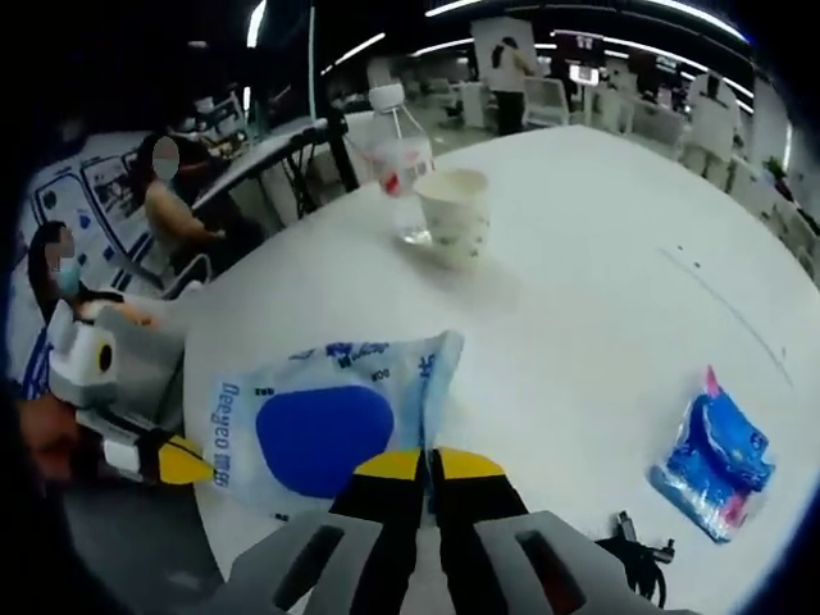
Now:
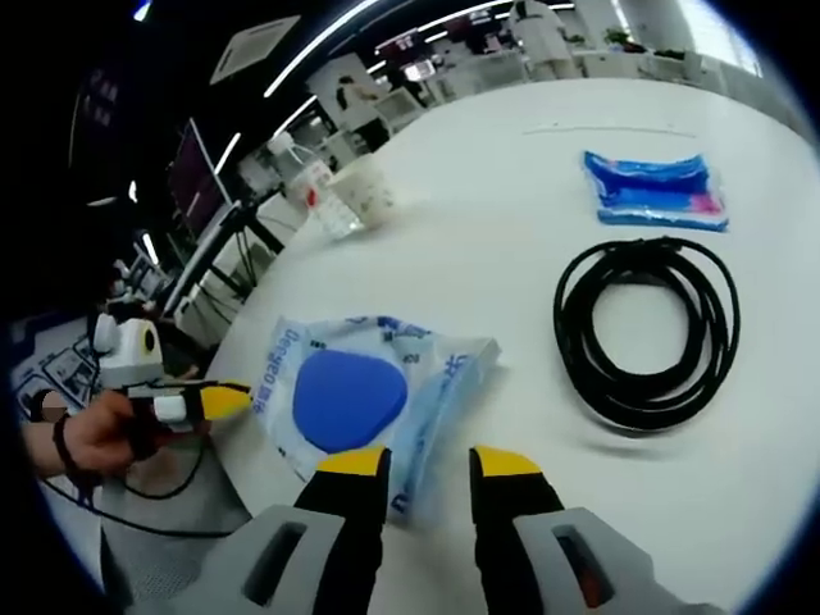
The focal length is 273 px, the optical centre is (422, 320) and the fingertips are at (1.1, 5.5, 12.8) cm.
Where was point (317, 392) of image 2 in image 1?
[285, 439]
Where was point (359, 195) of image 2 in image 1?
[444, 227]
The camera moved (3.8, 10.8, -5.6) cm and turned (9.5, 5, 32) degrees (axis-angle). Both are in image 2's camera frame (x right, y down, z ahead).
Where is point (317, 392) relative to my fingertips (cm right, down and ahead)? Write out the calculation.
Match in image 1: (285, 439)
Lens distortion: too large to triangulate
Depth by eye ≈ 18.6 cm
Right of the camera ≈ -7.8 cm
Down from the camera ≈ 5.4 cm
From the fingertips = (right, down, depth) − fingertips = (-7.8, 5.4, 18.6) − (1.1, 5.5, 12.8) = (-8.9, -0.1, 5.8) cm
Is that point where the fingertips would close? no
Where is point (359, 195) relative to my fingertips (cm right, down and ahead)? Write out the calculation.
Match in image 1: (444, 227)
Lens distortion: too large to triangulate
Depth by eye ≈ 28.3 cm
Right of the camera ≈ -7.2 cm
Down from the camera ≈ -14.4 cm
From the fingertips = (right, down, depth) − fingertips = (-7.2, -14.4, 28.3) − (1.1, 5.5, 12.8) = (-8.3, -19.9, 15.5) cm
Is that point where the fingertips would close? no
